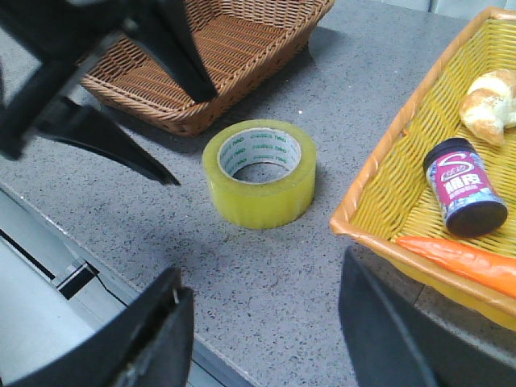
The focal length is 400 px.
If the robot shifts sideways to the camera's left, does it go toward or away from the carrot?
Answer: Away from
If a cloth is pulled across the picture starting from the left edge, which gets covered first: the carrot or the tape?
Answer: The tape
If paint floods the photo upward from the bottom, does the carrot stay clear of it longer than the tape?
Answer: No
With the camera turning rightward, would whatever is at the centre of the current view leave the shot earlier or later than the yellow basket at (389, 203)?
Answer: Earlier
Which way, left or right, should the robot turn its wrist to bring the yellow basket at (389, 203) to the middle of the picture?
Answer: Right
